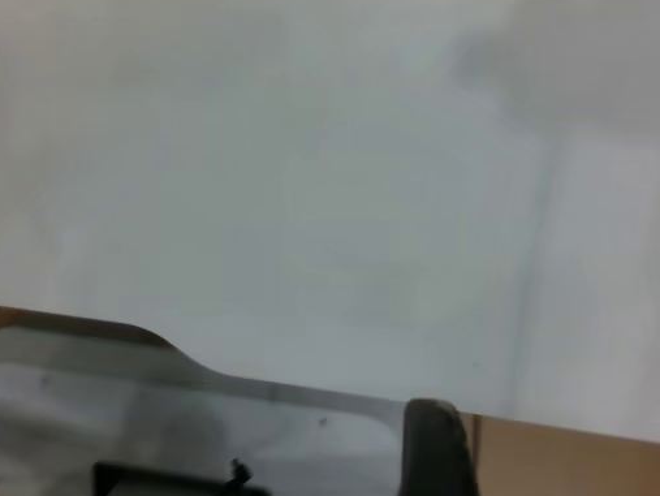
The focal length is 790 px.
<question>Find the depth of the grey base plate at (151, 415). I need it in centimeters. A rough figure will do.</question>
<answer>Around 82 cm.</answer>
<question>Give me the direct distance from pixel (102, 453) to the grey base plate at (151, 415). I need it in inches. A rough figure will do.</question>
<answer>Just about 3 in.</answer>
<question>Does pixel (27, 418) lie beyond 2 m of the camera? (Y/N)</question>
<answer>N</answer>
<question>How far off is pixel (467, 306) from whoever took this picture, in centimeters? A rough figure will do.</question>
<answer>It's 43 cm away.</answer>
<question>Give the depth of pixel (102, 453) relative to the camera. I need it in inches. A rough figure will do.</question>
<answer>I'd estimate 34 in.</answer>
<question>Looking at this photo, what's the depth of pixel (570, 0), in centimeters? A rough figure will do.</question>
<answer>35 cm from the camera.</answer>
